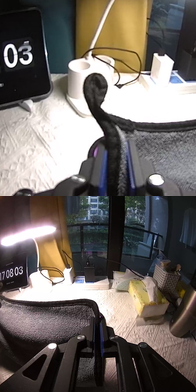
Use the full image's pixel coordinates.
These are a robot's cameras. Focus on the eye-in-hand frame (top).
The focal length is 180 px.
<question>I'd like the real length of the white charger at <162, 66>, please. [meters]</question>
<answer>0.071 meters.</answer>
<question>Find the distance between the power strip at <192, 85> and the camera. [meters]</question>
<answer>0.389 meters.</answer>
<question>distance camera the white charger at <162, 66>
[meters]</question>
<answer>0.342 meters.</answer>
